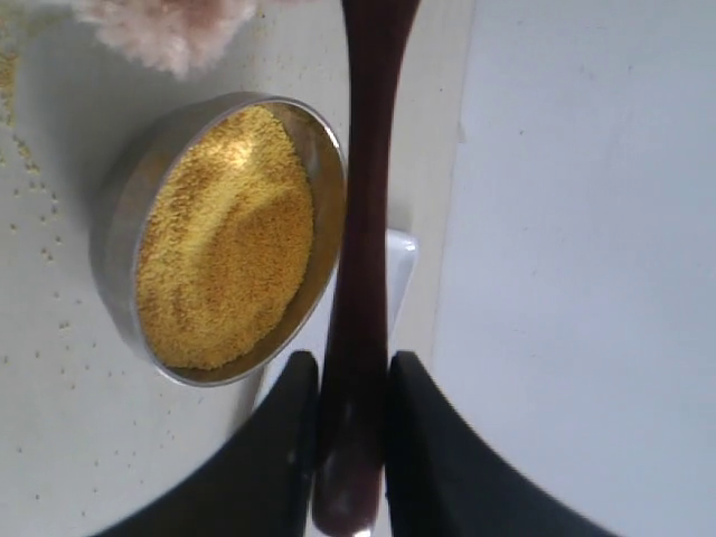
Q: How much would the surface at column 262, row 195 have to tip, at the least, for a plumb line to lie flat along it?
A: approx. 75 degrees
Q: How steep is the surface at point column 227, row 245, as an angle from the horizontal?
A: approx. 22 degrees
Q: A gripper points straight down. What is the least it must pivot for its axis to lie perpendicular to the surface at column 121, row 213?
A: approx. 84 degrees
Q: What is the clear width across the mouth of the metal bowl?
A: approx. 13.4 cm
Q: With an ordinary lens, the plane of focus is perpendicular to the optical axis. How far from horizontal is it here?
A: approx. 62 degrees
